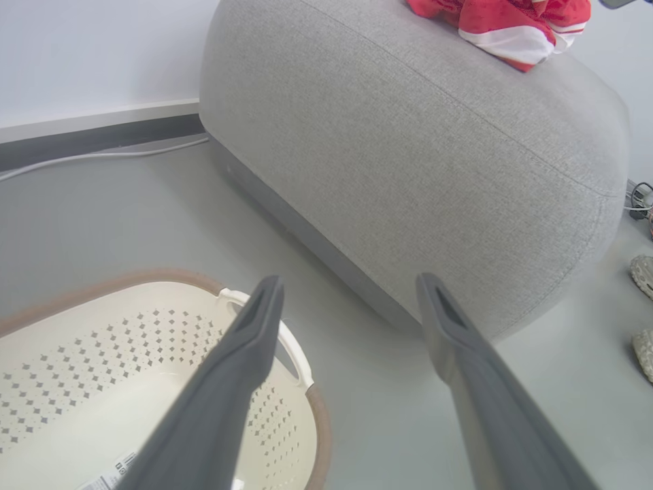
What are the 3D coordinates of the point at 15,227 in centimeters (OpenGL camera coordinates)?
(-40.5, 2.3, -45.5)

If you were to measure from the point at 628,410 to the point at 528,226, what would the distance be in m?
0.551

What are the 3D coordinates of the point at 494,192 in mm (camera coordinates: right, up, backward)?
(155, 48, -293)

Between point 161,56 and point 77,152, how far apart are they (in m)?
0.212

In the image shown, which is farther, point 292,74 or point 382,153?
point 292,74

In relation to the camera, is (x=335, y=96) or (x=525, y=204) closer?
(x=525, y=204)

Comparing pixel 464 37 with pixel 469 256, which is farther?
pixel 464 37

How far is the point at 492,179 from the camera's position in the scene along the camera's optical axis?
293 millimetres

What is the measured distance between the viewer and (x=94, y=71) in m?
0.532

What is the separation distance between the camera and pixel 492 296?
0.325 meters

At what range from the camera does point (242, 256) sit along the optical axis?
53.5 centimetres

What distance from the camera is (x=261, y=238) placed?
1.882 ft

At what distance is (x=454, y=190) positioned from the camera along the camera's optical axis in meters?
0.311

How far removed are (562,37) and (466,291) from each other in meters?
0.316

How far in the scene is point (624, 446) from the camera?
18.85 inches

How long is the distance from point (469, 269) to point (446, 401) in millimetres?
238

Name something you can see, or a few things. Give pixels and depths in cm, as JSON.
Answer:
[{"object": "pale wall", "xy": [22, 54], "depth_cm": 45.5}, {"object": "dark skirting strip", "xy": [56, 146], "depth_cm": 55.7}, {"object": "seat", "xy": [410, 149], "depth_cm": 32.8}]

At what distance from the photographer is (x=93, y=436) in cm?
31.7
